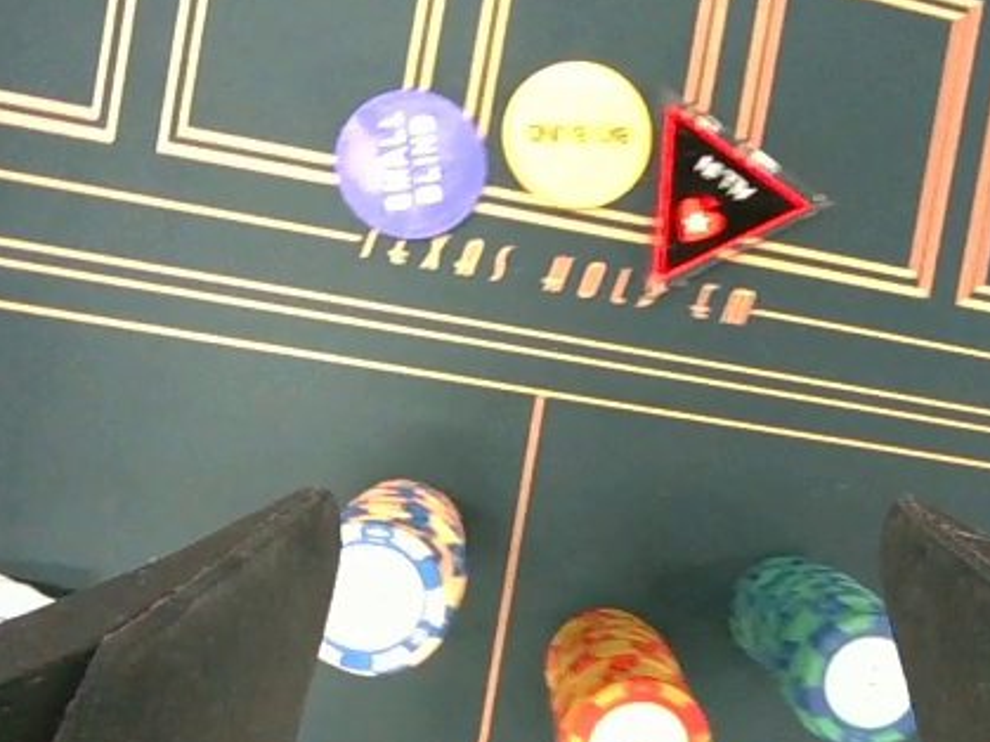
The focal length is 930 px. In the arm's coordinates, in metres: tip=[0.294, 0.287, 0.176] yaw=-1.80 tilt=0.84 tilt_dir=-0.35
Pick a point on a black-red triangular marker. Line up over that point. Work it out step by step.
Black-red triangular marker: pixel (717, 197)
Spot straight below the gripper: (546, 431)
Offset right in the image ≈ 0.057 m
Offset up in the image ≈ 0.079 m
Image right, in the arm's axes = (cos(yaw), sin(yaw)) = (cos(-1.80), sin(-1.80)) = (-0.227, -0.974)
Image up, in the arm's axes = (-sin(yaw), cos(yaw)) = (0.974, -0.227)
Move = offset right × image right + offset up × image up = 0.057 × (-0.227, -0.974) + 0.079 × (0.974, -0.227) = (0.064, -0.073) m
Target = tip + move = (0.294, 0.287) + (0.064, -0.073) = (0.358, 0.214) m
Distance to move = √(0.064² + (-0.073)²) = 0.097 m
Already lined up (within 0.02 m)? 0.097 ≥ 0.02, so no
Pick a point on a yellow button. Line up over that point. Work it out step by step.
Yellow button: pixel (577, 135)
Spot straight below the gripper: (546, 431)
Offset right in the image ≈ 0.010 m
Offset up in the image ≈ 0.098 m
Image right, in the arm's axes = (cos(yaw), sin(yaw)) = (cos(-1.80), sin(-1.80)) = (-0.227, -0.974)
Image up, in the arm's axes = (-sin(yaw), cos(yaw)) = (0.974, -0.227)
Move = offset right × image right + offset up × image up = 0.010 × (-0.227, -0.974) + 0.098 × (0.974, -0.227) = (0.093, -0.032) m
Target = tip + move = (0.294, 0.287) + (0.093, -0.032) = (0.387, 0.255) m
Distance to move = √(0.093² + (-0.032)²) = 0.098 m
Already lined up (within 0.02 m)? 0.098 ≥ 0.02, so no
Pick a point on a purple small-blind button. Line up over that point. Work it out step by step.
Purple small-blind button: pixel (407, 164)
Spot straight below the gripper: (546, 431)
Offset right in the image ≈ -0.045 m
Offset up in the image ≈ 0.087 m
Image right, in the arm's axes = (cos(yaw), sin(yaw)) = (cos(-1.80), sin(-1.80)) = (-0.227, -0.974)
Image up, in the arm's axes = (-sin(yaw), cos(yaw)) = (0.974, -0.227)
Move = offset right × image right + offset up × image up = -0.045 × (-0.227, -0.974) + 0.087 × (0.974, -0.227) = (0.095, 0.024) m
Target = tip + move = (0.294, 0.287) + (0.095, 0.024) = (0.389, 0.311) m
Distance to move = √(0.095² + 0.024²) = 0.098 m
Already lined up (within 0.02 m)? 0.098 ≥ 0.02, so no
